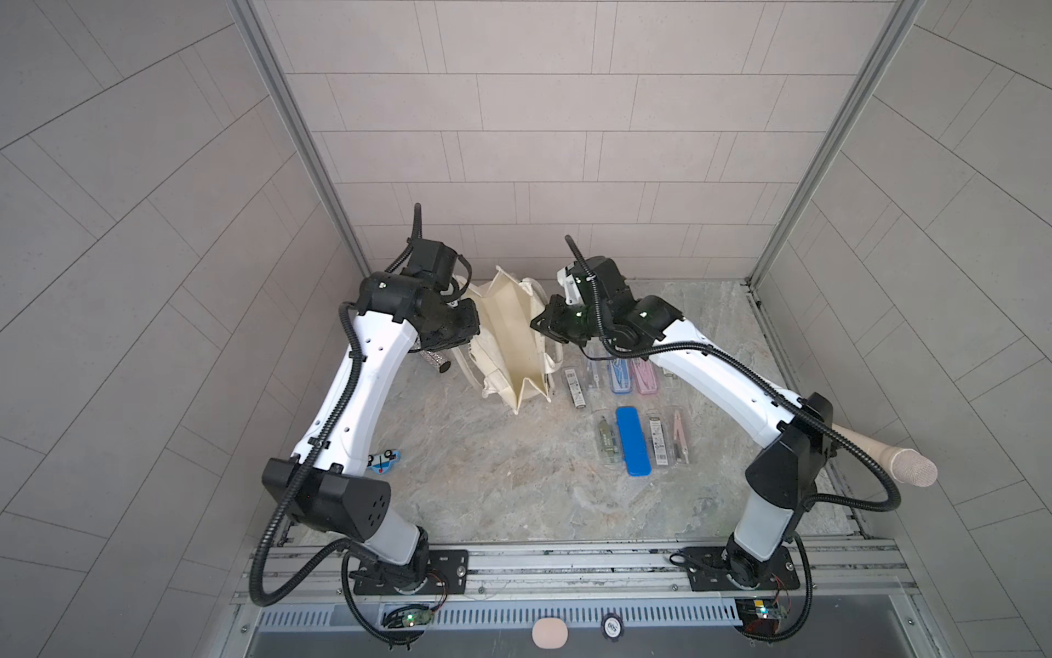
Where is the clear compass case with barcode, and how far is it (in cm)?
(658, 427), 90.3 cm
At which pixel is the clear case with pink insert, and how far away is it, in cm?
(681, 447), 88.1 cm
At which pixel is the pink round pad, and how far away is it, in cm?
(550, 634), 66.1 cm
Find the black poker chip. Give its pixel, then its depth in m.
(612, 627), 0.683 m
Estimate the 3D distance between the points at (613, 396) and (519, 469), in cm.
27.9
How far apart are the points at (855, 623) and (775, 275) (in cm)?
80.9
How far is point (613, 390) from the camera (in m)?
0.98
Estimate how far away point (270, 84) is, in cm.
79.8
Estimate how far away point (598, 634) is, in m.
0.68
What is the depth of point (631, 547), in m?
0.77
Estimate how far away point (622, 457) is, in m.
0.87
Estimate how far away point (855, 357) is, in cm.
85.4
